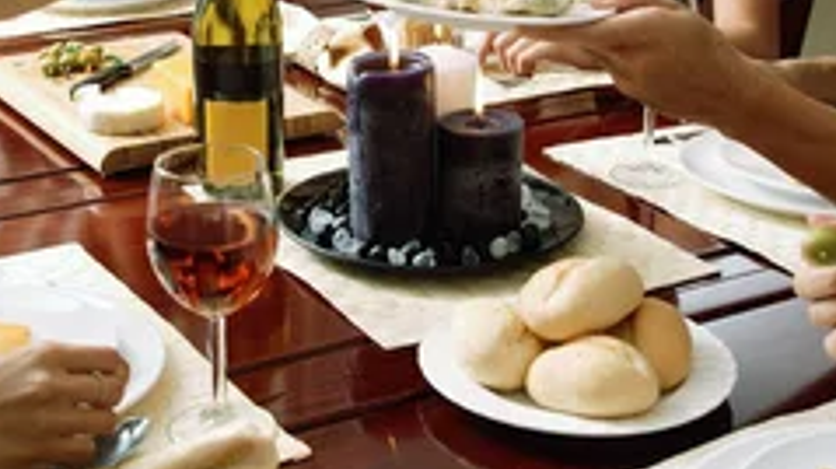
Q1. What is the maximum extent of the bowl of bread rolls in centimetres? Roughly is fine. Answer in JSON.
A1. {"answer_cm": 21}

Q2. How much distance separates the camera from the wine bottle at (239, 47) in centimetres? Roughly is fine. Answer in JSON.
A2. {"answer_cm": 194}

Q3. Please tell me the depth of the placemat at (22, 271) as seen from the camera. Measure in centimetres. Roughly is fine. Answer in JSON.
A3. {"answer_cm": 167}

